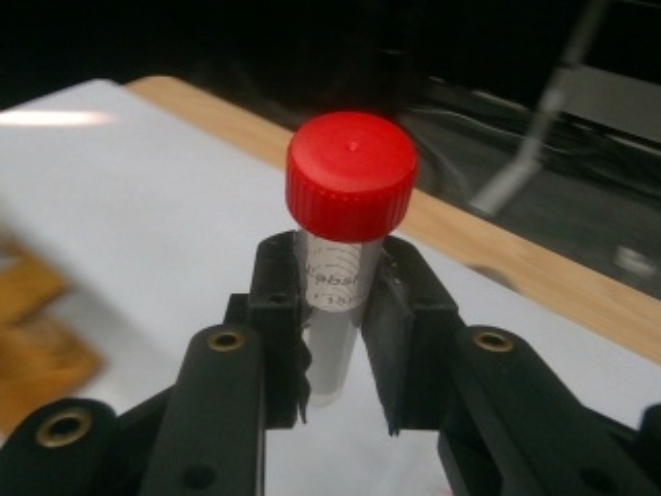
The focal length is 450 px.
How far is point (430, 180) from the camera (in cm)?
157.3
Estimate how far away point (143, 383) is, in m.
0.288
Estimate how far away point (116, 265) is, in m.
0.363
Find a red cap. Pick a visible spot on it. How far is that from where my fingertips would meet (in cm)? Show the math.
Where the fingertips would meet: at (323, 273), depth ≈ 11.2 cm
Red cap: at (352, 160), depth ≈ 5.9 cm
Forward = object depth - fingertip depth = 5.9 - 11.2 = -5.3 cm
Right of the fingertips ≈ 0.0 cm
Down from the fingertips ≈ -1.8 cm
Straight-line distance = √(forward² + right² + down²) = √((-5.3)² + 0.0² + (-1.8)²) = 5.6 cm
